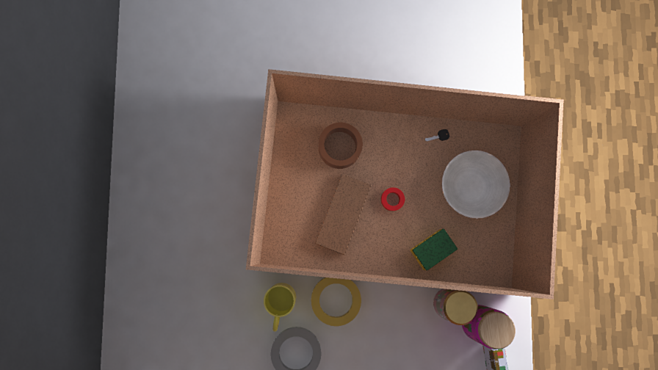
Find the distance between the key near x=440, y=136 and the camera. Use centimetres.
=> 138 cm.
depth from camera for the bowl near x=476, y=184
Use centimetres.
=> 137 cm.
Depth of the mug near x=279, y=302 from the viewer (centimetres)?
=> 132 cm.
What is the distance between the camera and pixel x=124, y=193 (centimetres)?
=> 135 cm.
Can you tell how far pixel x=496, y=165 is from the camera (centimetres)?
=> 134 cm.
